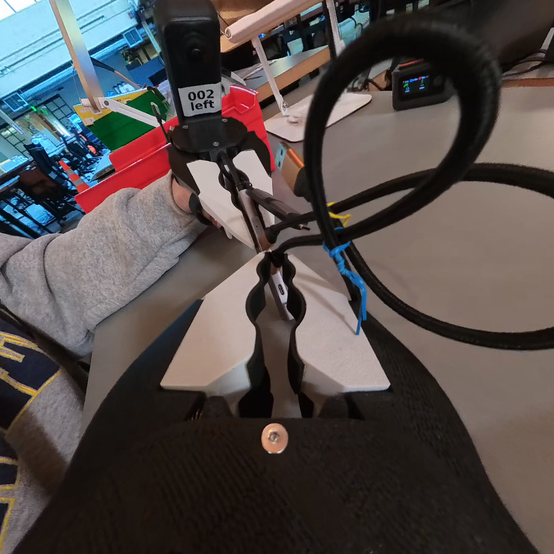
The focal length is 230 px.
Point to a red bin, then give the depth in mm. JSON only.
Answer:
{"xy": [150, 162], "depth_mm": 304}

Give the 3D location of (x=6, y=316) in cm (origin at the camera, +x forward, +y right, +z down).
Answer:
(25.6, -29.8, 4.3)

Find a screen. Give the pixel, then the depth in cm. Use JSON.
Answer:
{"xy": [416, 86], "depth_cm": 31.7}

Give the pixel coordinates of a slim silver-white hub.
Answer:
(280, 289)

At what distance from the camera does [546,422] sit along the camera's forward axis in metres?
0.105

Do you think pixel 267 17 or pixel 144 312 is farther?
pixel 267 17

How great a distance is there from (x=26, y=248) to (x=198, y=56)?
291mm

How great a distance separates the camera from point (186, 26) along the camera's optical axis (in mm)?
162

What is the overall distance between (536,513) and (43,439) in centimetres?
35.2

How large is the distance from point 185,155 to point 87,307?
0.212m

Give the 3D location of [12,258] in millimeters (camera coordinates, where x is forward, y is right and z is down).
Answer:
(268, -304, -21)

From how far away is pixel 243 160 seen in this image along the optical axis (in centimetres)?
21.3

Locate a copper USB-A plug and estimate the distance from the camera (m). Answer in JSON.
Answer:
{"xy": [289, 168], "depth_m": 0.110}

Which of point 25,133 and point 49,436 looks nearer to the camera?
point 49,436

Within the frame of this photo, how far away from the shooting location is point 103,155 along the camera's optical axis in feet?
14.952

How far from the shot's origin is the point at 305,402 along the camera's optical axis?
0.476 feet

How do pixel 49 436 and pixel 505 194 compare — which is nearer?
pixel 505 194

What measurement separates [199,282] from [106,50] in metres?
6.700

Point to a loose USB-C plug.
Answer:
(302, 227)

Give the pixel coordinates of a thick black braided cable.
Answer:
(404,150)

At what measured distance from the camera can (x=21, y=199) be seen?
355.3 cm

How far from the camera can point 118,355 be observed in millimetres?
237

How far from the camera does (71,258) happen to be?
272mm
